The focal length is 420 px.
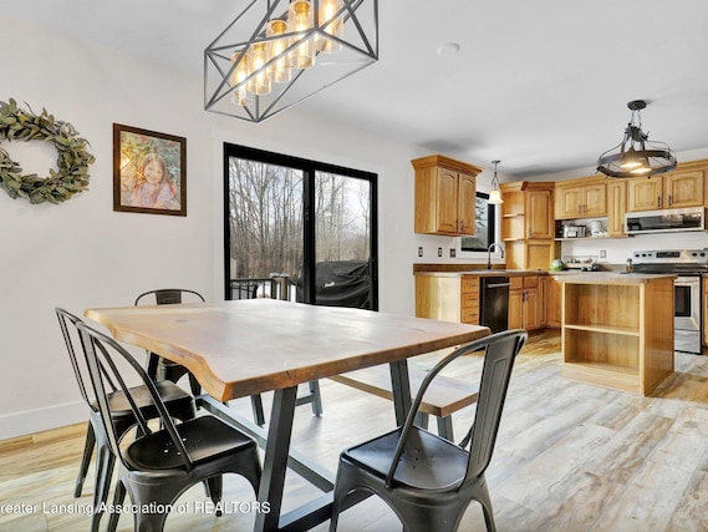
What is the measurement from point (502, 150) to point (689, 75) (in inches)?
85.5

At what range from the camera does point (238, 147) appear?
134 inches

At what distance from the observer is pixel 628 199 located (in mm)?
5390

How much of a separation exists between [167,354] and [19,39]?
2470 mm

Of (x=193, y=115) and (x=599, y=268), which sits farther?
(x=599, y=268)

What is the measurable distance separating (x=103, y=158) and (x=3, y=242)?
76 cm

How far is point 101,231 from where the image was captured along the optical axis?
106 inches

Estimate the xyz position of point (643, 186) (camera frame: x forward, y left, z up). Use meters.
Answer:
(5.28, -3.64, 1.00)

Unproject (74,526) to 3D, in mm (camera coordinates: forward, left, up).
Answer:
(1574, 1075, -997)

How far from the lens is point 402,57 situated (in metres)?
2.87

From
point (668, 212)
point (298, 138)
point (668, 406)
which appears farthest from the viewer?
point (668, 212)

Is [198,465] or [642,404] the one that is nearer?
[198,465]

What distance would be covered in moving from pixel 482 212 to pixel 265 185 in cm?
369

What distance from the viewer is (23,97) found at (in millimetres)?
2408

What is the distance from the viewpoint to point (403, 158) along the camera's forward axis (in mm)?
4890

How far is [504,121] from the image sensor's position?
4175 mm

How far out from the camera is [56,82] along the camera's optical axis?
2520 millimetres

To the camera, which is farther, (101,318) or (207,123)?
(207,123)

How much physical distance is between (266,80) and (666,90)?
3337mm

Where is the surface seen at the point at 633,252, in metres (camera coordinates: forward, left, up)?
(5.56, -3.70, 0.18)

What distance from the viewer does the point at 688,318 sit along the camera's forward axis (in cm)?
460

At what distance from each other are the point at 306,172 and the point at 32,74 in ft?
6.94

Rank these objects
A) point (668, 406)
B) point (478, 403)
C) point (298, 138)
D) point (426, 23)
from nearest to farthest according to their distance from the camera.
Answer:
point (478, 403), point (426, 23), point (668, 406), point (298, 138)
